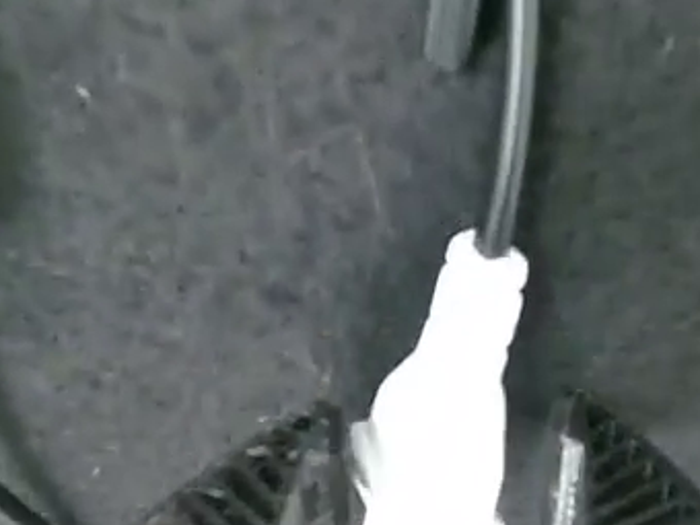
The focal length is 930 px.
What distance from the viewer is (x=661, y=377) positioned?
0.120 m

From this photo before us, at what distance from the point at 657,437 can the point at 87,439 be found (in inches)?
3.21

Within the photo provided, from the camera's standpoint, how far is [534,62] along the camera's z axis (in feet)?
0.306

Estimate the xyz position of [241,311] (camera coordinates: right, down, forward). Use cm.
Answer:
(-1.4, 0.6, 12.0)

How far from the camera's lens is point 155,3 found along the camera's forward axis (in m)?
0.096

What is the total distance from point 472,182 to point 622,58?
21 mm

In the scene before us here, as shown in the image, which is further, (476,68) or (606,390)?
(606,390)

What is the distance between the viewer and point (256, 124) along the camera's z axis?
0.338 feet

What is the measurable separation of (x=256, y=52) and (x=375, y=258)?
0.093 feet

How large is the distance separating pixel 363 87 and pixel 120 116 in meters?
0.027

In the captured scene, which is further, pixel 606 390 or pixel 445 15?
pixel 606 390

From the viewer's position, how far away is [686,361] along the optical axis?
0.117 metres

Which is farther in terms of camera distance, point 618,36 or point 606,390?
point 606,390

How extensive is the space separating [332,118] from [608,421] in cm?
5.3

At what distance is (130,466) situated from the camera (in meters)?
0.141

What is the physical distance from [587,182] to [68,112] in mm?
57

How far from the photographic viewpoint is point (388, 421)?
0.386ft

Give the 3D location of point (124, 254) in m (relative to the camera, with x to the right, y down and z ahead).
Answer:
(-0.027, -0.001, 0.116)

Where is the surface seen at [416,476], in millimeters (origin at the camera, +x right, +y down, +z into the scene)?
(8, 27, 115)

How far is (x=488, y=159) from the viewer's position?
0.336 ft

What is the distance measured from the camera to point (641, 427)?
4.95 inches
